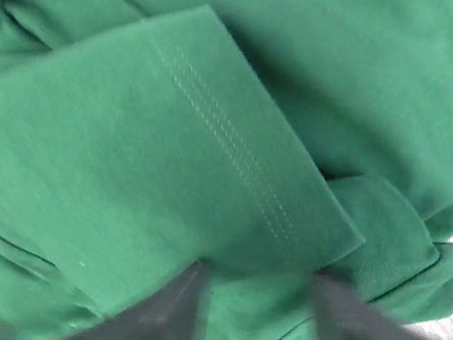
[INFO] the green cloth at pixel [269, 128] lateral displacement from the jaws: Right by 0.5 cm.
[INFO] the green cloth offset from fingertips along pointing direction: 1.9 cm.
